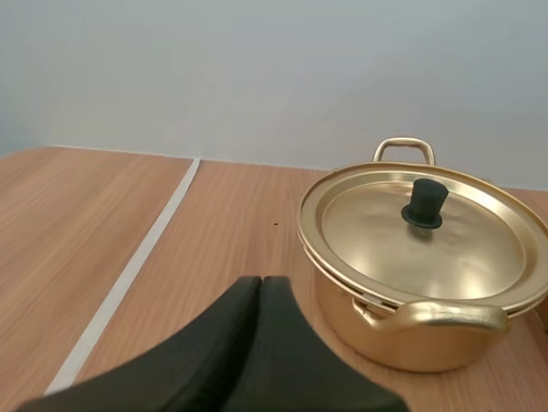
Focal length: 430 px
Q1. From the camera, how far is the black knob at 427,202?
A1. 10.3 in.

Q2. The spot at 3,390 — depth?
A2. 10.1 in.

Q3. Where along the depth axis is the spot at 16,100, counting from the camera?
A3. 19.5 in.

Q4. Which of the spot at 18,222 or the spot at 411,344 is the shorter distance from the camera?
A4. The spot at 411,344.

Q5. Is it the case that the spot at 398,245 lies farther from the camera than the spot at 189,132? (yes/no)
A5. No.

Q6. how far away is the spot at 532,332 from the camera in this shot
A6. 11.6 in.

